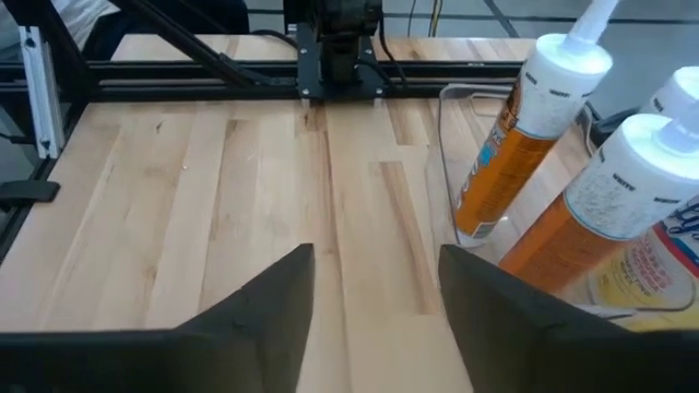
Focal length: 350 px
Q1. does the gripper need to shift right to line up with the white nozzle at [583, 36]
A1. Yes.

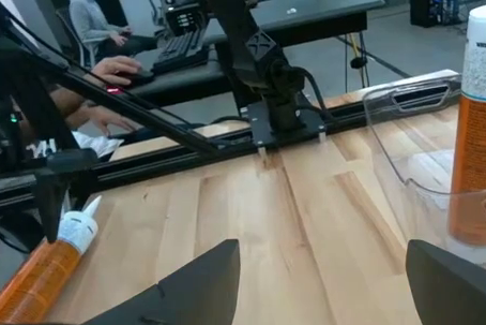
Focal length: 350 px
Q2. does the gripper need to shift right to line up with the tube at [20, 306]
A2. No.

